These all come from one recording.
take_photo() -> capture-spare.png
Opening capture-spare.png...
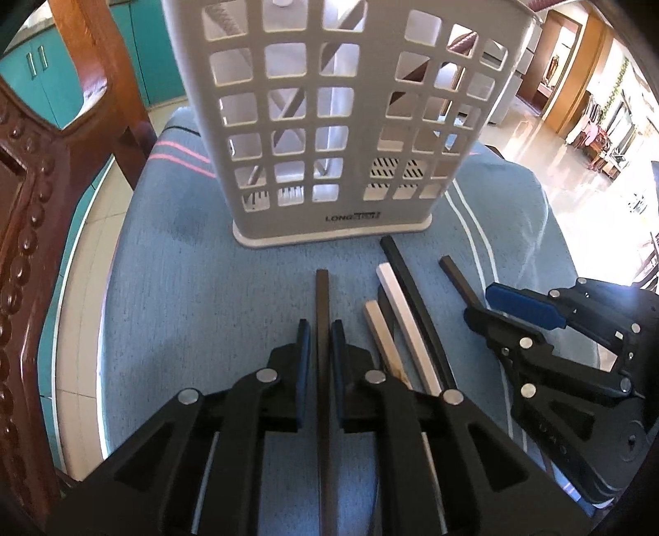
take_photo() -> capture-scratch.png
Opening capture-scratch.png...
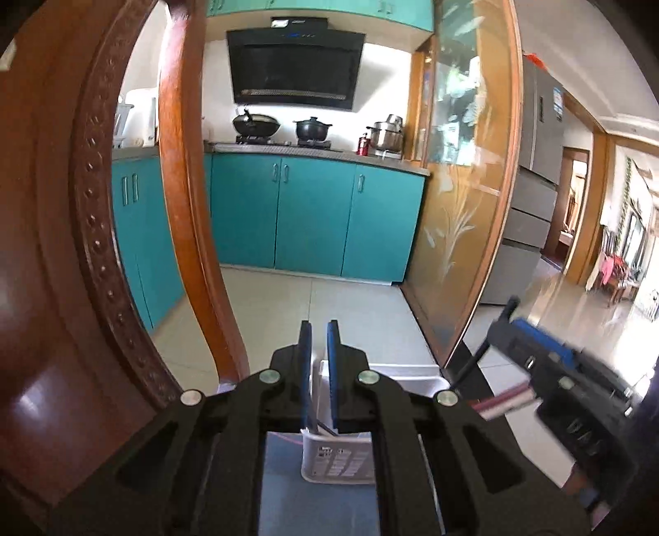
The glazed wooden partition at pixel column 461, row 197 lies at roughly 99.4cm from the camera.
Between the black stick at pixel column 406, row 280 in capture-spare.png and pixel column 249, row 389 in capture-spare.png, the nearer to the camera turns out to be pixel column 249, row 389 in capture-spare.png.
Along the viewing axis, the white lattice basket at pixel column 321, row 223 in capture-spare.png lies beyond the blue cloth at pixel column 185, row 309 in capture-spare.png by 2.2cm.
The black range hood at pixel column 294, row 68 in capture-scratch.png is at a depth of 129.9cm.
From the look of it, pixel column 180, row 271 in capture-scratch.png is 20.5cm from the camera.
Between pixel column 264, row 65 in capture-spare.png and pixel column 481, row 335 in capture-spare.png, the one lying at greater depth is pixel column 481, row 335 in capture-spare.png.
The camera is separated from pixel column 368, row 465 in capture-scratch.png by 19.3cm.
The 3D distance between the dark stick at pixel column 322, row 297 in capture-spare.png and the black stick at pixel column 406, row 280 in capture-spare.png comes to 5.0cm.
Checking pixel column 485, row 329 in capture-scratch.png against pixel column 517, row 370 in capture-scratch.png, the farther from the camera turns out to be pixel column 485, row 329 in capture-scratch.png.
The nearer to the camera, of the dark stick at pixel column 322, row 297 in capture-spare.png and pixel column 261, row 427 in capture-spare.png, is pixel column 261, row 427 in capture-spare.png.
